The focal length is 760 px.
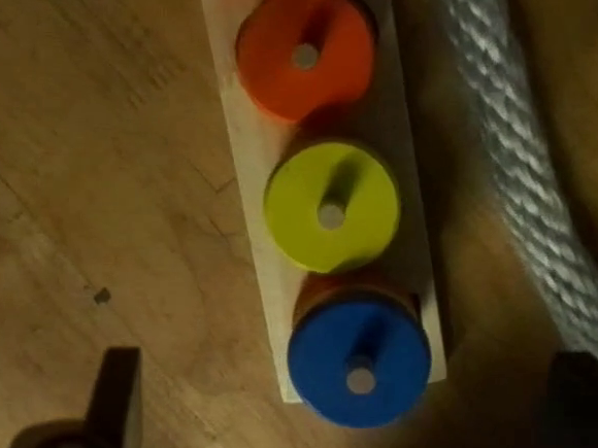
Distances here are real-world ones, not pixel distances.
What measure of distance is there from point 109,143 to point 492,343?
0.459 feet

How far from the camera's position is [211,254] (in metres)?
0.247

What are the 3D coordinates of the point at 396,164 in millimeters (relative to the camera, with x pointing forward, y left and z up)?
(232, -28, 17)

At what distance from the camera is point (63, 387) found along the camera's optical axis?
0.256m

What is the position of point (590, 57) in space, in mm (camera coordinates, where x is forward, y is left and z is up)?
(238, -84, 48)

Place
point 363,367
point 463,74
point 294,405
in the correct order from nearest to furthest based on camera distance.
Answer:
point 363,367, point 463,74, point 294,405

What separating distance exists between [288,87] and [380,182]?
36mm

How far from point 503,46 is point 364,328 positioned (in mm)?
89

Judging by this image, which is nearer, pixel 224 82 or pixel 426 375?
pixel 426 375

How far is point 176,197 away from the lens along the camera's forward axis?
0.799ft

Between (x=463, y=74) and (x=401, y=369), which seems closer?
(x=401, y=369)

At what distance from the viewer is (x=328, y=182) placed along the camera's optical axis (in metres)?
0.202

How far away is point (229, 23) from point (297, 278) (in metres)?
0.080

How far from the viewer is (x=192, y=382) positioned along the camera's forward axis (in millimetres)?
255

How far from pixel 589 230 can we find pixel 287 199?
4.01 inches

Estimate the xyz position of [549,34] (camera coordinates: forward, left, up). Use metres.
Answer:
(0.237, -0.072, 0.055)

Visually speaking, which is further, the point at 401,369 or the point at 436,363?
the point at 436,363

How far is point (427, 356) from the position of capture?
0.200 metres

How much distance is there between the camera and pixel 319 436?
0.849 feet

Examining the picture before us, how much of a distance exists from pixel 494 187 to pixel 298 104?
0.223 ft

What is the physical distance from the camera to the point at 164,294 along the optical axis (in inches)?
9.82

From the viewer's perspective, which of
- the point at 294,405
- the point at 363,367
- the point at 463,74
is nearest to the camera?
the point at 363,367

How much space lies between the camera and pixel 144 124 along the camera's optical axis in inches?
9.42
